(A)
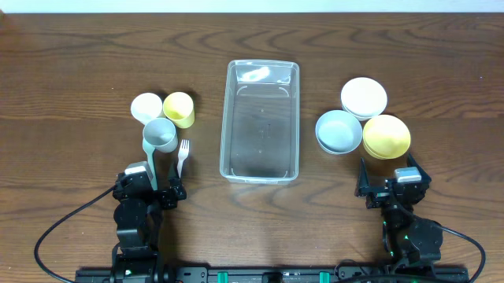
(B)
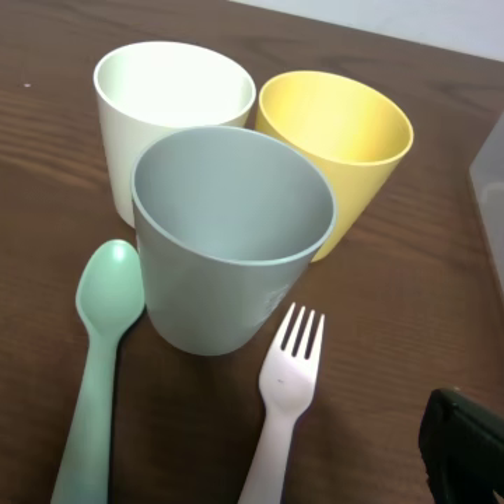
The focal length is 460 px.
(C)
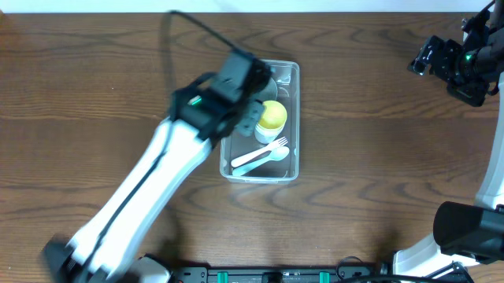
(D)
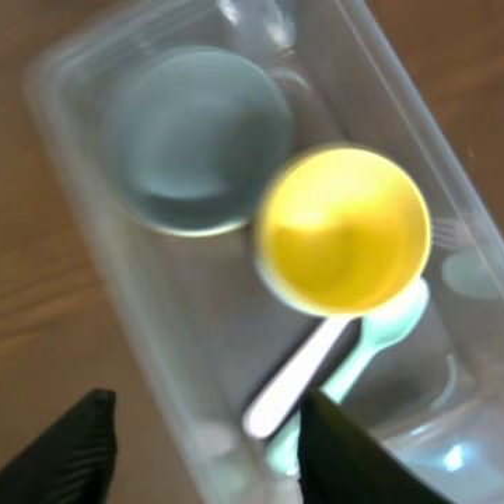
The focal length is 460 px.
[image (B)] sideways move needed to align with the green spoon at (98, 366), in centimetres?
4.3 cm left
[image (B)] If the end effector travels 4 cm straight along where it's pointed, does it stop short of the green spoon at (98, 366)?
yes
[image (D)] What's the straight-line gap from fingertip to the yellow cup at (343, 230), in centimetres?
18.7 cm
